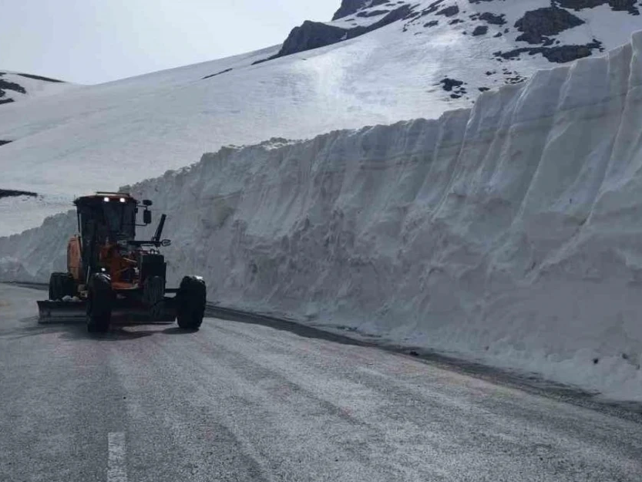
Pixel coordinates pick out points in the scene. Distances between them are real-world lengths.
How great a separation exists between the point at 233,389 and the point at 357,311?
8.52 metres

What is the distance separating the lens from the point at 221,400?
783 cm

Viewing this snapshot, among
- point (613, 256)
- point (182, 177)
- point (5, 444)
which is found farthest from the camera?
point (182, 177)

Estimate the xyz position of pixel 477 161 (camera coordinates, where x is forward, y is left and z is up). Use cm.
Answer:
(1501, -302, 153)

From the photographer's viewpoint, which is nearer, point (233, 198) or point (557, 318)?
point (557, 318)

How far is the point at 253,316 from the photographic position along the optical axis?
1852cm

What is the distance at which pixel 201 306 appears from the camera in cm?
1471

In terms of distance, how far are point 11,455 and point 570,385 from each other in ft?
20.2

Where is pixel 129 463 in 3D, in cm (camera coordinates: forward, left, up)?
(569, 138, -160)

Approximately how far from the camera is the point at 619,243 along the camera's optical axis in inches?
397

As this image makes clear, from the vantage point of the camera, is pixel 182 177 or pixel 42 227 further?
pixel 42 227

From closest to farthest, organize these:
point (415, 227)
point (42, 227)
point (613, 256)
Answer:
1. point (613, 256)
2. point (415, 227)
3. point (42, 227)

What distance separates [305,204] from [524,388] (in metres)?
13.9

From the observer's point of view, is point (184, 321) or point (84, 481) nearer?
point (84, 481)

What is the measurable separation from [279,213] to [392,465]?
18.3m

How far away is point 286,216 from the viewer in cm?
2294

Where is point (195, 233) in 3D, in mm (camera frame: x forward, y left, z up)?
(28758, 4569, 282)

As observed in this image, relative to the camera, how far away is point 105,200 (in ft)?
54.9

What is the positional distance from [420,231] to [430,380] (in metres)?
6.59

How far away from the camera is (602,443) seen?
242 inches

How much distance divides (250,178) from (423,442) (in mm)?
21688

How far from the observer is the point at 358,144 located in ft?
66.5

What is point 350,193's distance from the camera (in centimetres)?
1953
